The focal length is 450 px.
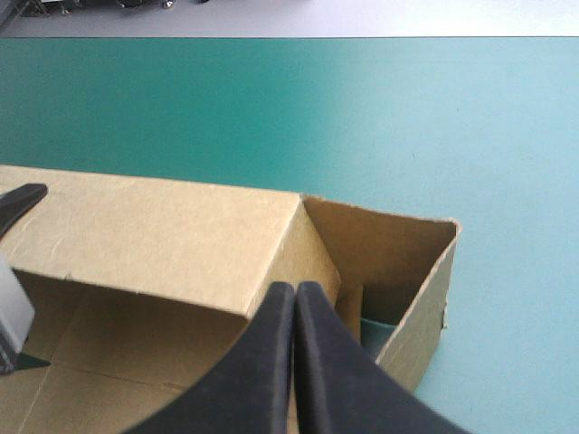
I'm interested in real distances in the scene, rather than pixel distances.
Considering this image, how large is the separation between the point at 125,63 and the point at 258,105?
27.4 cm

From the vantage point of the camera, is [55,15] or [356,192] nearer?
[356,192]

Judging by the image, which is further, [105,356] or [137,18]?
[137,18]

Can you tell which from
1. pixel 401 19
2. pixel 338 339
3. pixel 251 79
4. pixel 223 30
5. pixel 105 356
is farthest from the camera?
pixel 223 30

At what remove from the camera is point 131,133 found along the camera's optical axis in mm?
650

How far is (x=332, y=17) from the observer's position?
181.5 centimetres

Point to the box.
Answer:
(164,235)

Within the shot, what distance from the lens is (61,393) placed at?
0.442 m

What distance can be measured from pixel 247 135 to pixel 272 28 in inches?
54.78

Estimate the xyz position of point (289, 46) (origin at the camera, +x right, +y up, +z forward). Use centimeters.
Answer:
(0.2, 23.2, 69.5)

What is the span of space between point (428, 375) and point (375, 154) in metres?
0.257

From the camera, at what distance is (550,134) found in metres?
0.512

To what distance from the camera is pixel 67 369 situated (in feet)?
1.496

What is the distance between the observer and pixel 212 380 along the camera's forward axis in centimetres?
7.4

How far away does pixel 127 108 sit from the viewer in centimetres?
68.5

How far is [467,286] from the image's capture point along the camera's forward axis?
1.418 feet

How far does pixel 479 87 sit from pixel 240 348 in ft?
1.886

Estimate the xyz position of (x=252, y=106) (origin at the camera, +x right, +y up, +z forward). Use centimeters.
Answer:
(-5.0, 12.8, 63.4)
